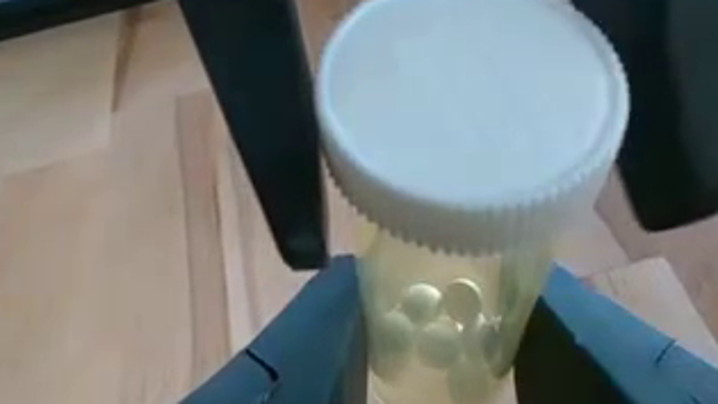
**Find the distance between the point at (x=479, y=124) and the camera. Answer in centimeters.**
6.0 centimeters

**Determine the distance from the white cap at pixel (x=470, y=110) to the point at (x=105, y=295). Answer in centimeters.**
21.0 centimeters

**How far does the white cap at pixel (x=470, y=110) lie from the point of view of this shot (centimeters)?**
6.0 centimeters

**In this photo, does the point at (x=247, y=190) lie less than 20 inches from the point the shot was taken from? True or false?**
true

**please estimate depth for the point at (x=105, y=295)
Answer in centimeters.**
24.5 centimeters

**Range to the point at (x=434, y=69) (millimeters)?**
63 millimeters

